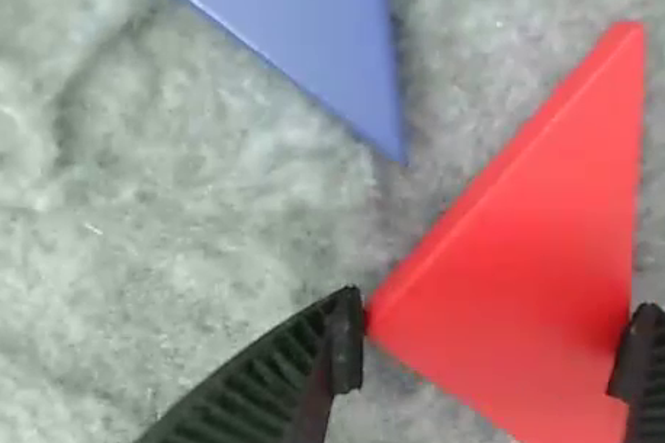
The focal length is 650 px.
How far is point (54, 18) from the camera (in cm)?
10.4
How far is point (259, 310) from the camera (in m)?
0.122
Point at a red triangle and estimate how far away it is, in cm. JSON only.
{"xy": [504, 308], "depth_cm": 11.1}
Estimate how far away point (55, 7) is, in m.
0.104
